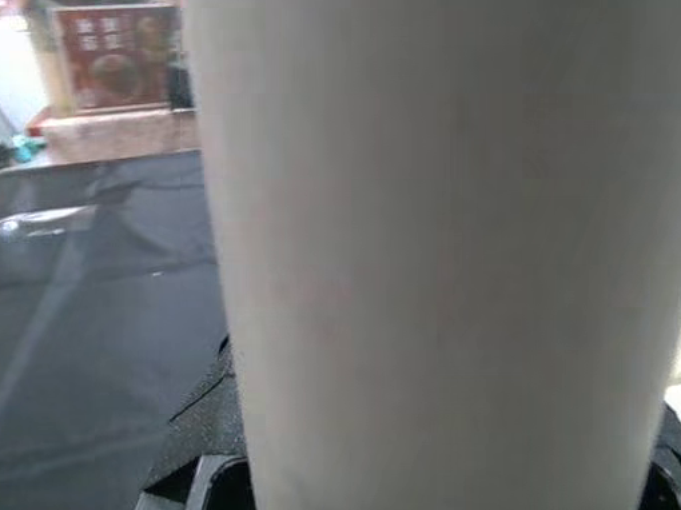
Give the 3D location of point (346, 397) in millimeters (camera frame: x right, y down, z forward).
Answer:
(0, 14, 52)

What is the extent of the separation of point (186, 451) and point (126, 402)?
27.8cm

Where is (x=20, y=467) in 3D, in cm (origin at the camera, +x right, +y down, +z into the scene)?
(-16.5, 11.0, 28.0)

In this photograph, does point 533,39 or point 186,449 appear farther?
point 186,449

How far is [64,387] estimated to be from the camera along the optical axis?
1.084ft

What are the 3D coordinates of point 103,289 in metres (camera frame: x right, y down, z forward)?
(-0.190, 0.027, 0.428)

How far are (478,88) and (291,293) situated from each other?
24 mm

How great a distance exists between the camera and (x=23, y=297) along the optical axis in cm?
42.8

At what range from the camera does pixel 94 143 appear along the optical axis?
1042 millimetres

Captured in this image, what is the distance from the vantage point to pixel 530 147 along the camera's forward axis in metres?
0.041

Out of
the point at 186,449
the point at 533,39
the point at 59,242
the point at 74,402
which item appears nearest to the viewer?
the point at 533,39

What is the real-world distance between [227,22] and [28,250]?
0.536 meters

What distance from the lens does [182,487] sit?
6.4 centimetres

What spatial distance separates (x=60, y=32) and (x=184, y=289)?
2.677ft

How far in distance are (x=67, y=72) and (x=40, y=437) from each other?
920 mm

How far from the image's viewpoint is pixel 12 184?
66.5cm

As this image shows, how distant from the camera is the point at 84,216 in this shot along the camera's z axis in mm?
554

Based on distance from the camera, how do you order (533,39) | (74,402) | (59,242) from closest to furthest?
(533,39)
(74,402)
(59,242)

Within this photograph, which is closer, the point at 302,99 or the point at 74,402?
the point at 302,99

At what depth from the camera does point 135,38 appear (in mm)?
1011

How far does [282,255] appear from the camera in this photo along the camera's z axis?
49mm

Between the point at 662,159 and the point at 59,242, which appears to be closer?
the point at 662,159
